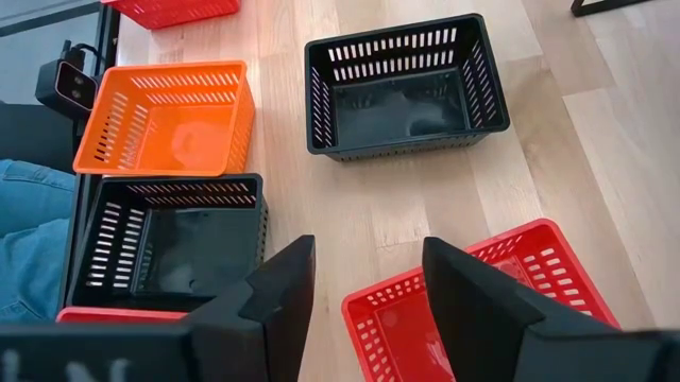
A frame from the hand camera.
Suppose the left side of the image were blacked out. Would the part of the orange basket @ 168,128 be hidden? Answer: yes
If this photo were rotated 90 degrees clockwise, would the black basket @ 173,244 end up nearer the bottom or top? Answer: top
